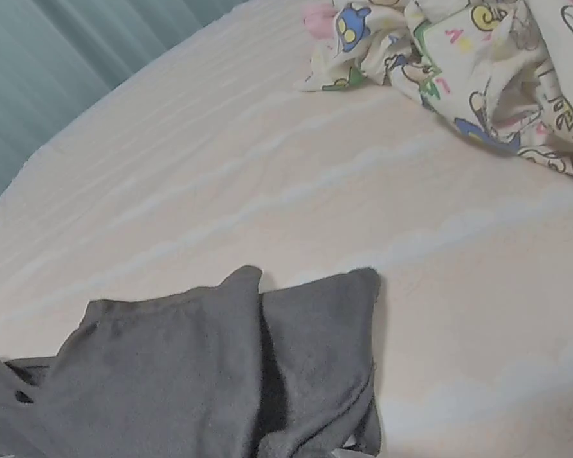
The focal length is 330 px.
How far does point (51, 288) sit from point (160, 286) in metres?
0.184

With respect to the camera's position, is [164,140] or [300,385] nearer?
[300,385]

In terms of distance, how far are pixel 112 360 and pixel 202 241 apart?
10.9 centimetres

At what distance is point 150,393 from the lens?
13.5 centimetres

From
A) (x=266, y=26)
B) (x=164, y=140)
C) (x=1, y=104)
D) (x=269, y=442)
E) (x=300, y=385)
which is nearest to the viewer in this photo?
(x=269, y=442)

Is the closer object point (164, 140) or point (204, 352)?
point (204, 352)

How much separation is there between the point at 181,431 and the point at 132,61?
1611mm

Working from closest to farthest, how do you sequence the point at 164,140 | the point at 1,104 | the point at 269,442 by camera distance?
the point at 269,442 → the point at 164,140 → the point at 1,104

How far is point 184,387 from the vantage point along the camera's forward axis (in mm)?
135

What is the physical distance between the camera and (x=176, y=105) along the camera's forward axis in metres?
0.518

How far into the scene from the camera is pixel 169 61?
0.885m

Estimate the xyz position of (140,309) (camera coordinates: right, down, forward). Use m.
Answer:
(-0.091, 0.051, 0.194)

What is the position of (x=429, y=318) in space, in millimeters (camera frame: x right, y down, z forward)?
(64, 36, 147)

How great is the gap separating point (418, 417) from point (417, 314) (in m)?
0.045

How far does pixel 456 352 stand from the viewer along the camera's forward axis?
0.132m

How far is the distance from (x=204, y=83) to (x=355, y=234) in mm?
446

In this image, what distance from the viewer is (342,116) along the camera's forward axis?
0.925 ft

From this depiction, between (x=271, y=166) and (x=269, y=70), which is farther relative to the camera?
(x=269, y=70)

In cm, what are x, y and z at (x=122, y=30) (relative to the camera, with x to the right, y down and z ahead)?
(-62.3, -88.8, 123.8)

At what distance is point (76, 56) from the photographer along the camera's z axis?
4.122ft

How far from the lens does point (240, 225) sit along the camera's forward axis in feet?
0.777

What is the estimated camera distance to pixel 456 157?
0.205 meters

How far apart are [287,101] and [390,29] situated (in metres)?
0.122
